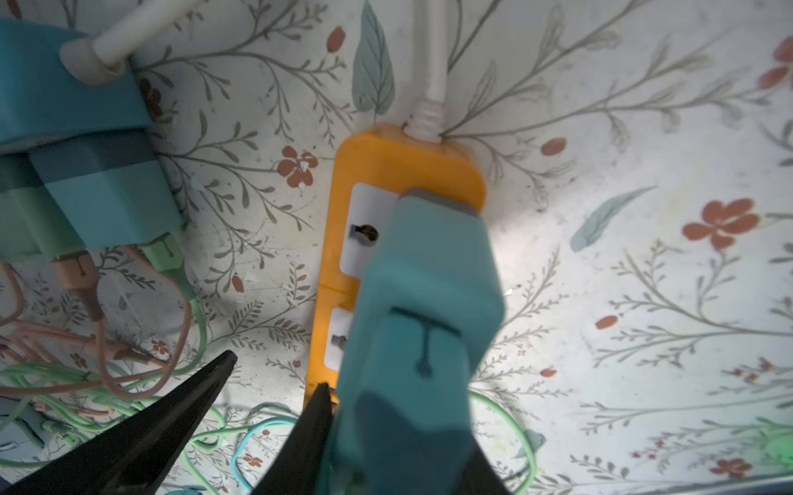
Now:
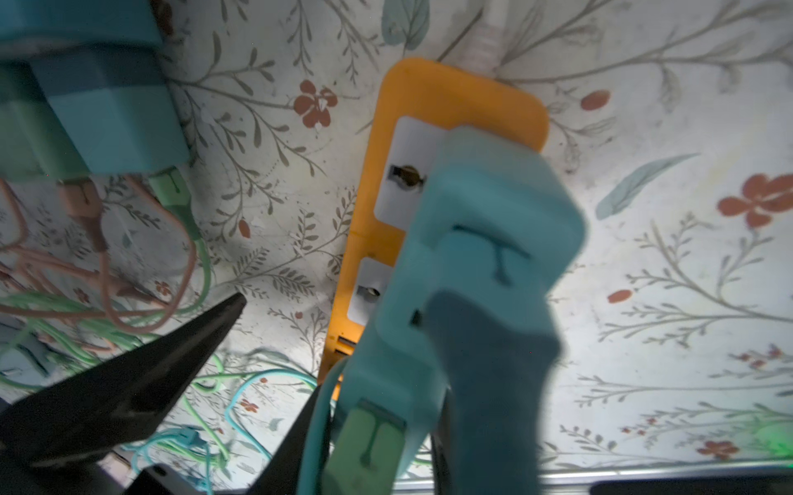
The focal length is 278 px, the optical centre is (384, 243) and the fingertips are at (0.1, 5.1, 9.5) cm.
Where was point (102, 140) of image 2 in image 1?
[96, 216]
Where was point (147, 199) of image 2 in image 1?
[142, 262]
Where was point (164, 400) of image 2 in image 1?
[155, 471]
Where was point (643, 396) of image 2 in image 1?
[647, 419]
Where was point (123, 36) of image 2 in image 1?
[114, 124]
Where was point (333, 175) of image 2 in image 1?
[320, 228]
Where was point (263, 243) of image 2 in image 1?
[257, 297]
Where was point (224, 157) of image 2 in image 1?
[215, 219]
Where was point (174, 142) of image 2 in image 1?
[165, 210]
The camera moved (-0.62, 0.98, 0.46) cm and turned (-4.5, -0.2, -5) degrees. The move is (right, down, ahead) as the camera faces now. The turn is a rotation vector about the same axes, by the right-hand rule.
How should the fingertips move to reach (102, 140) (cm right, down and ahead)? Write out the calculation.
Same point in image 1: (96, 216)
Lens distortion: small, but non-square pixels can throw off triangulation
Depth ≈ 12.1 cm
Right of the camera ≈ -12.3 cm
Down from the camera ≈ -4.2 cm
From the fingertips = (right, down, depth) - fingertips = (-12.3, -4.2, 12.1) - (0.1, 5.1, 9.5) = (-12.4, -9.3, 2.6) cm
Between the fingers? no
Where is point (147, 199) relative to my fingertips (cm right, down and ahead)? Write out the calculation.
Same point in image 1: (142, 262)
Lens distortion: small, but non-square pixels can throw off triangulation
Depth ≈ 16.4 cm
Right of the camera ≈ -14.0 cm
Down from the camera ≈ -2.4 cm
From the fingertips = (right, down, depth) - fingertips = (-14.0, -2.4, 16.4) - (0.1, 5.1, 9.5) = (-14.1, -7.5, 6.9) cm
Between the fingers? no
